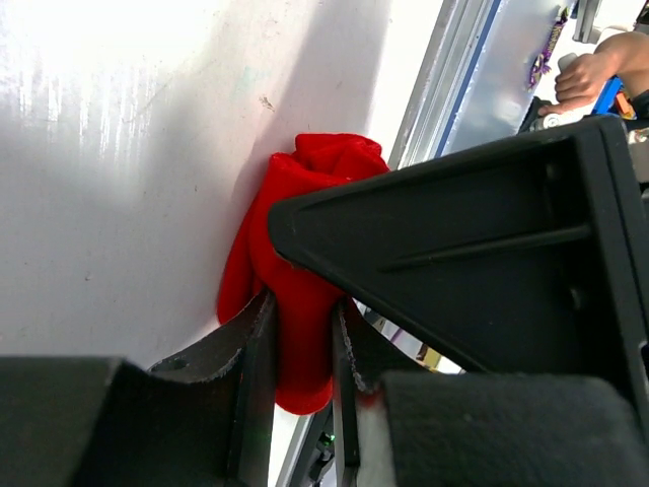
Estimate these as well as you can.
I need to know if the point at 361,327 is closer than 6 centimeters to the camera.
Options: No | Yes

No

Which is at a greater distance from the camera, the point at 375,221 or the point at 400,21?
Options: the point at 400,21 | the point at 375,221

the point at 400,21

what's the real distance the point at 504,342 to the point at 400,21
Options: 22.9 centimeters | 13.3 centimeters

13.3 centimeters

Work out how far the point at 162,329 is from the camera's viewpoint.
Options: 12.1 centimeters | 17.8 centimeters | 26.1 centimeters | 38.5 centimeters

12.1 centimeters

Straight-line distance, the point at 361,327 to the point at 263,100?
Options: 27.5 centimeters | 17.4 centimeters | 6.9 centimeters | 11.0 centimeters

6.9 centimeters

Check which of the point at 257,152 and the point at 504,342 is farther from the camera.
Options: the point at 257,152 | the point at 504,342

the point at 257,152

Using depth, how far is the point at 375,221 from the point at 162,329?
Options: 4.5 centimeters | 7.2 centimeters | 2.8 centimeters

7.2 centimeters

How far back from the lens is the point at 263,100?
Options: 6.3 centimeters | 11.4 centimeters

11.4 centimeters

